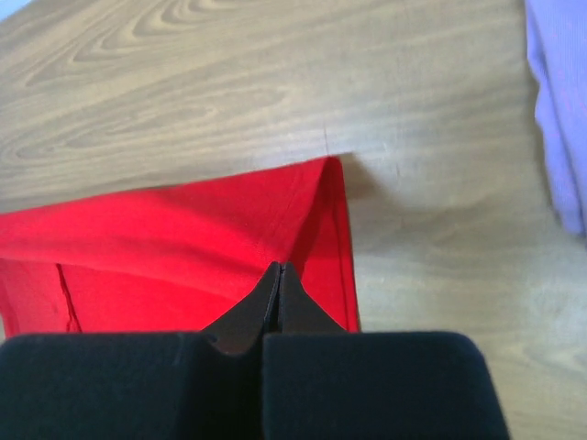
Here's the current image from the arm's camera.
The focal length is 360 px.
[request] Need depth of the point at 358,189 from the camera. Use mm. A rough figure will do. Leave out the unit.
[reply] 224
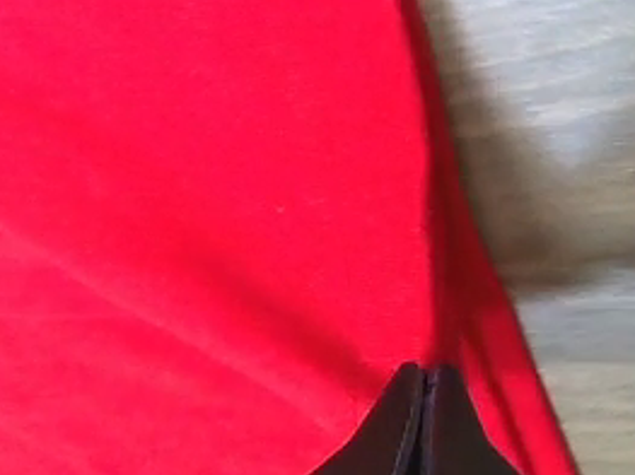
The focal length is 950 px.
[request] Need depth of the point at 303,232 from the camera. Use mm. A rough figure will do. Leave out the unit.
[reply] 188
